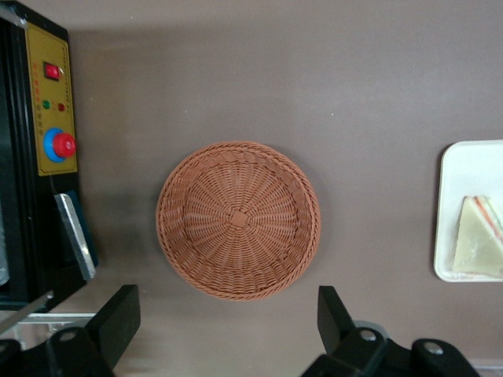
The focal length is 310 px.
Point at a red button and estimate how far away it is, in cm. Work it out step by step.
Pixel: (64, 143)
Opposite edges: (64, 133), (64, 157)
Size in pixels = 157 − 133 = 24 px
True size ≈ 4.2 cm
Distance from the camera = focal length × true size / size in pixels = 310 × 4.2 / 24 = 54.2 cm
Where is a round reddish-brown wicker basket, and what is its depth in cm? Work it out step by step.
Pixel: (238, 214)
Opposite edges: (156, 220), (320, 220)
Size in pixels = 320 − 156 = 164 px
True size ≈ 29.0 cm
Distance from the camera = focal length × true size / size in pixels = 310 × 29.0 / 164 = 54.8 cm
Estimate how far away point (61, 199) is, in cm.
49.3
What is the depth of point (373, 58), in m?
0.53
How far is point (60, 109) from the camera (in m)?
0.52
